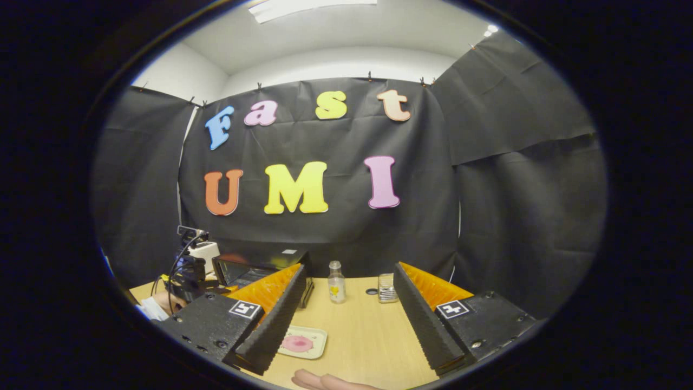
Prompt: Find the depth of the surface at column 228, row 225. In cm, please.
Response: about 81.9 centimeters

Prompt: The surface at column 388, row 275 closer than the surface at column 273, row 198?
Response: yes

Prompt: which one is more distant the surface at column 332, row 197 or the surface at column 359, row 329
Response: the surface at column 332, row 197

Prompt: Range to the surface at column 314, row 202? In cm, please.
Response: about 87.5 centimeters

Prompt: distance camera the surface at column 220, row 105
In cm, please.
Response: about 82.5 centimeters

